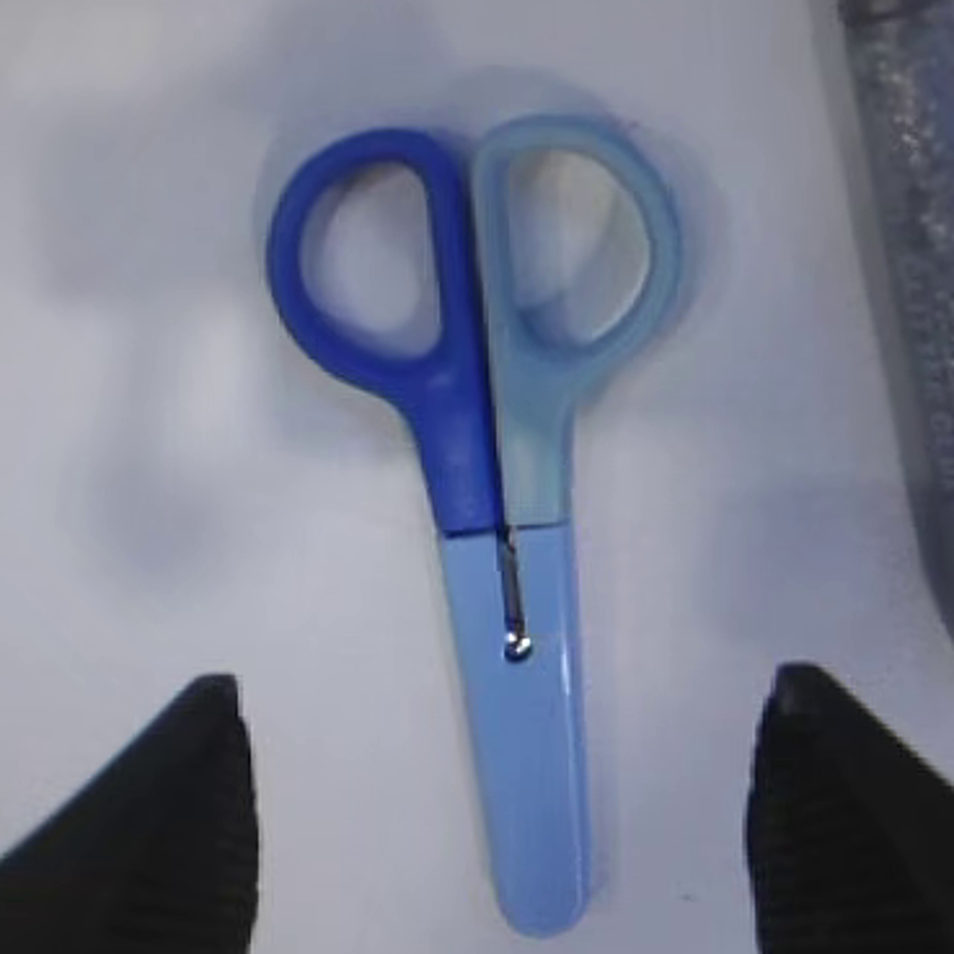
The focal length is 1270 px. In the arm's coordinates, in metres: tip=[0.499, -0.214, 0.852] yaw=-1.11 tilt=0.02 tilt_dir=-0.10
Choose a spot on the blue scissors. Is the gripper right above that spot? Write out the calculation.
Blue scissors: at (492, 489)
Going straight down, the gripper lands at: (485, 468)
Offset right in the picture ≈ 0.001 m
Offset up in the picture ≈ -0.003 m
Picture right, in the arm's axes = (cos(yaw), sin(yaw)) = (cos(-1.11), sin(-1.11)) = (0.445, -0.896)
Picture up, in the arm's axes = (-sin(yaw), cos(yaw)) = (0.896, 0.445)
Move = offset right × picture right + offset up × picture up = 0.001 × (0.445, -0.896) + (-0.003) × (0.896, 0.445) = (-0.002, -0.002) m
Target = tip + move = (0.499, -0.214) + (-0.002, -0.002) = (0.497, -0.216) m
Length of the move = √((-0.002)² + (-0.002)²) = 0.003 m
Lined up (within 0.02 m)? 0.003 < 0.02, so yes
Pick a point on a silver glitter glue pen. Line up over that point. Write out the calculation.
Silver glitter glue pen: at (950, 283)
Going straight down, the gripper lands at: (485, 468)
Offset right in the picture ≈ 0.059 m
Offset up in the picture ≈ 0.027 m
Picture right, in the arm's axes = (cos(yaw), sin(yaw)) = (cos(-1.11), sin(-1.11)) = (0.445, -0.896)
Picture up, in the arm's axes = (-sin(yaw), cos(yaw)) = (0.896, 0.445)
Move = offset right × picture right + offset up × picture up = 0.059 × (0.445, -0.896) + 0.027 × (0.896, 0.445) = (0.050, -0.041) m
Target = tip + move = (0.499, -0.214) + (0.050, -0.041) = (0.549, -0.255) m
Length of the move = √(0.050² + (-0.041)²) = 0.065 m
Lined up before the move (within 0.02 m)? 0.065 ≥ 0.02, so no
